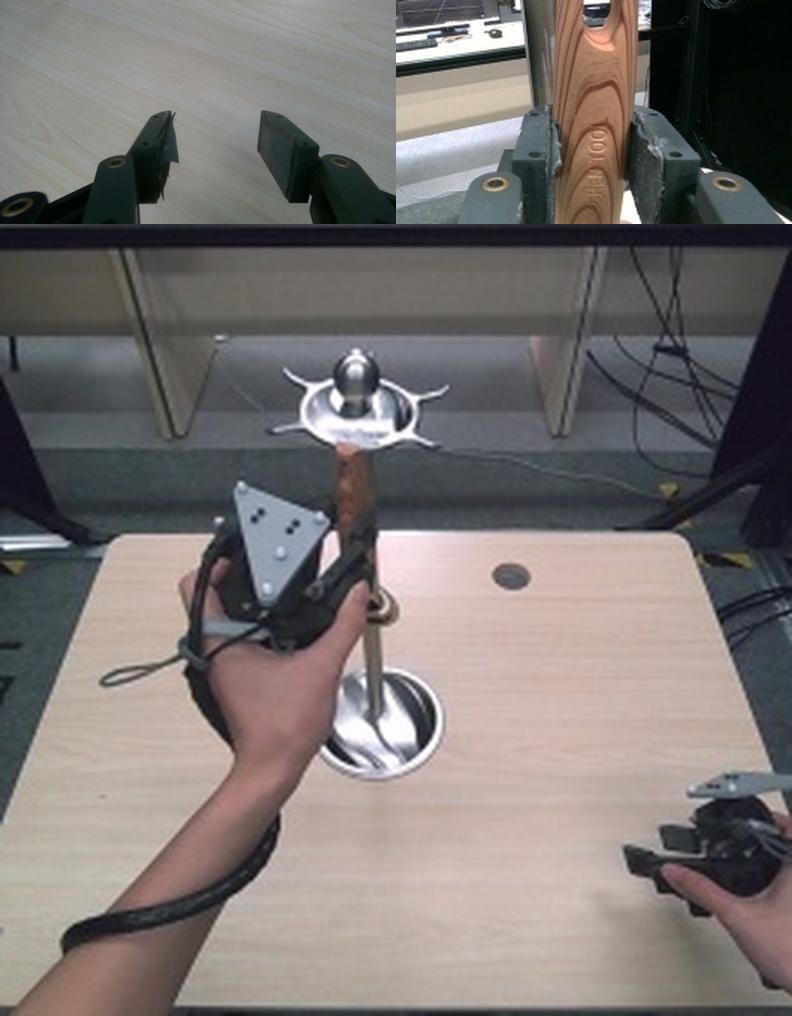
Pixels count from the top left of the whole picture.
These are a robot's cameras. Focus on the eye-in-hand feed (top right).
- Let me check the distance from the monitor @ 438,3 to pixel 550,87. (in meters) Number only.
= 1.80
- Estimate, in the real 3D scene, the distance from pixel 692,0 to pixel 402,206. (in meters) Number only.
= 1.60
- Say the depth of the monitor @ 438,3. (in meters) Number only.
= 1.63
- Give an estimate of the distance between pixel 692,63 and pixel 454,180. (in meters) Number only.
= 1.34
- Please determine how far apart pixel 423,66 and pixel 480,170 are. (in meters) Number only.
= 0.93
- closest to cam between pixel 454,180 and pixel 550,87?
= pixel 550,87
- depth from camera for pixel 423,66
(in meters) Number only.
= 1.00
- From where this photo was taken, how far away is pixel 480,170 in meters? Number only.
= 1.79
